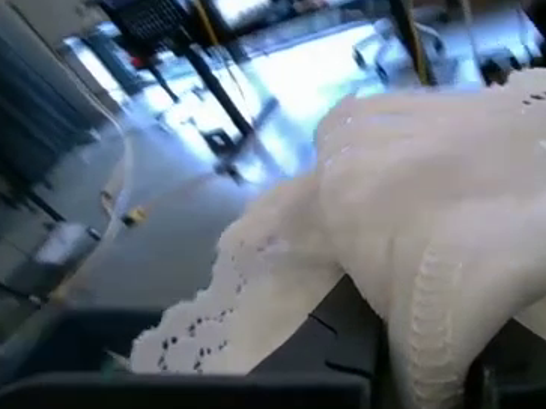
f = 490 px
Operator: Range to the point at x=307, y=342?
Robot: 6.8 centimeters
Operator: Tell me the distance between the camera and the point at x=486, y=256.
Robot: 7.4 centimeters
Operator: whats closer to the camera the point at x=388, y=239 or the point at x=256, y=178
Robot: The point at x=388, y=239
Operator: Is the point at x=194, y=190 less than 860 centimeters away from where the picture was taken?
Robot: Yes
Operator: What depth would a depth sensor at the camera report for the point at x=503, y=193?
Robot: 8.7 centimeters
Operator: The point at x=509, y=280 closer than 10 centimeters to the lens?
Robot: Yes
Operator: Give an estimate of the distance between the point at x=509, y=280 and the point at x=256, y=178.
Robot: 317.2 centimeters
Operator: How far is the point at x=388, y=239 from the point at x=486, y=256?
Robot: 1.8 centimeters
